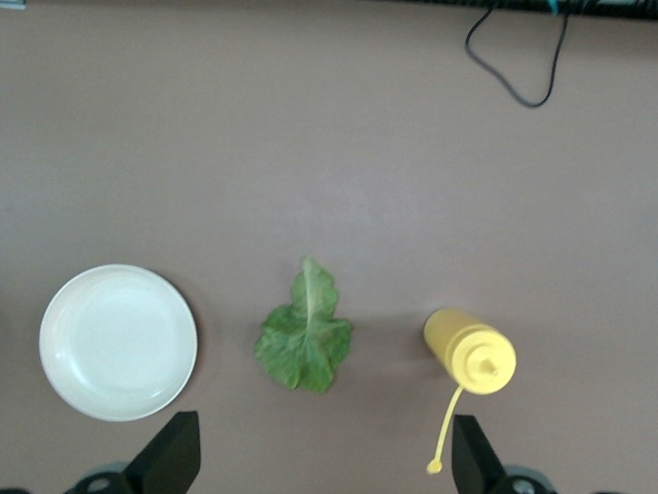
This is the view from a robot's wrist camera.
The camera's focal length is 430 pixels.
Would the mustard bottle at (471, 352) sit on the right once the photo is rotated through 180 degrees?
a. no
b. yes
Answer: a
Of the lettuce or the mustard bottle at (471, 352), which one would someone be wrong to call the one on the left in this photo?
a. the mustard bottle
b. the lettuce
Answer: a
